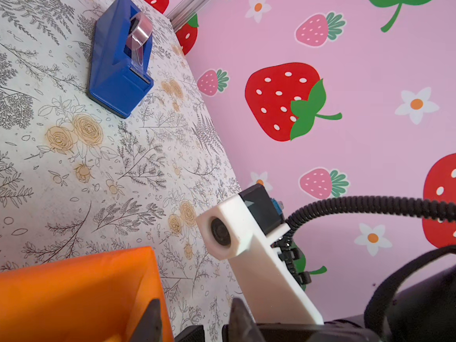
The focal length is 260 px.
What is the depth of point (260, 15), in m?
0.620
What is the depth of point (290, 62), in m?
0.589
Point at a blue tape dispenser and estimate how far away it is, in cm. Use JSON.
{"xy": [120, 83], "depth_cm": 31.1}
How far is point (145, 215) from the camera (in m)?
0.315
